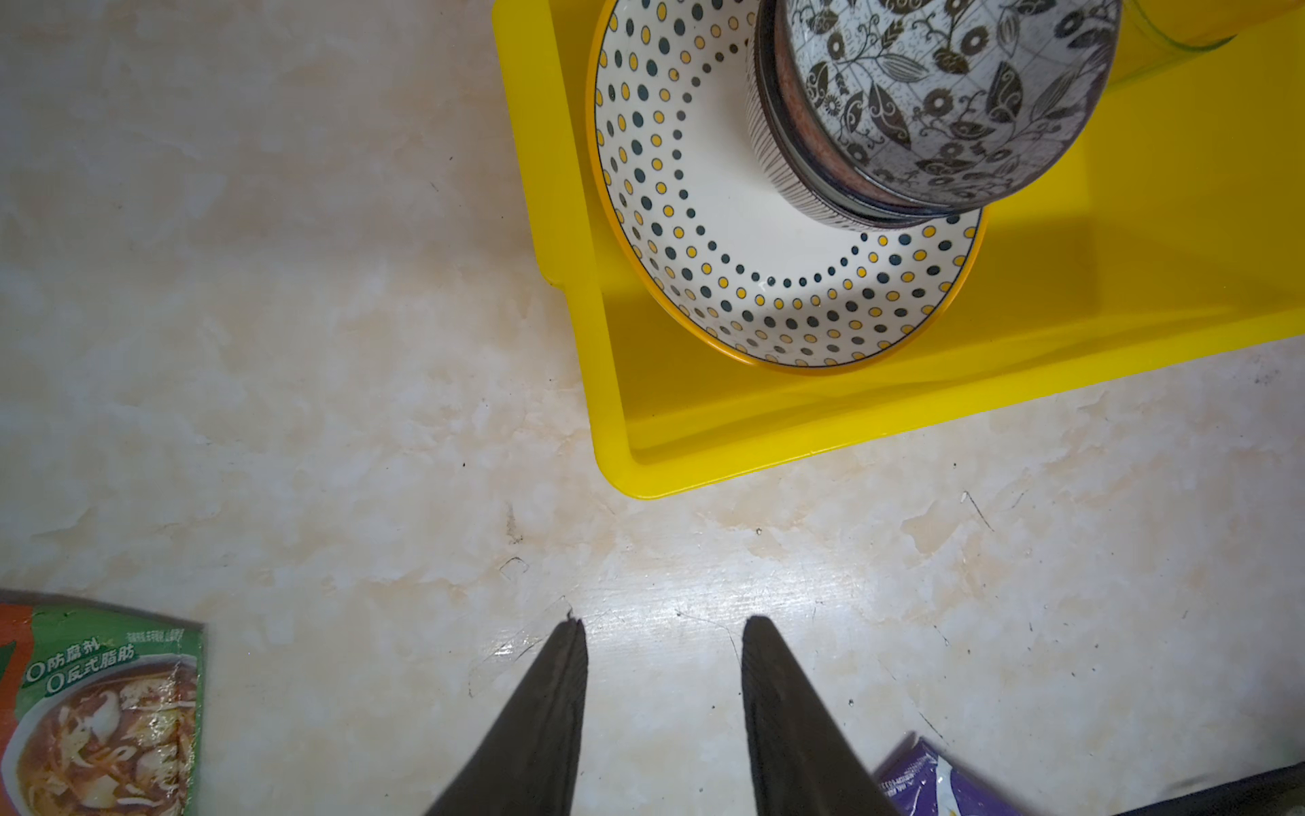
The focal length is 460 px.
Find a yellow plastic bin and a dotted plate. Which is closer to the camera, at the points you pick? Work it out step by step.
Yellow plastic bin: pixel (1139, 267), depth ≈ 28.7 cm
Dotted plate: pixel (795, 293), depth ≈ 23.6 cm
Comparison: 23.6 < 28.7
Closer to the camera: dotted plate
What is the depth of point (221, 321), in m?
0.224
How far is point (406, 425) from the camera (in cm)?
24.0
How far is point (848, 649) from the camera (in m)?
0.292
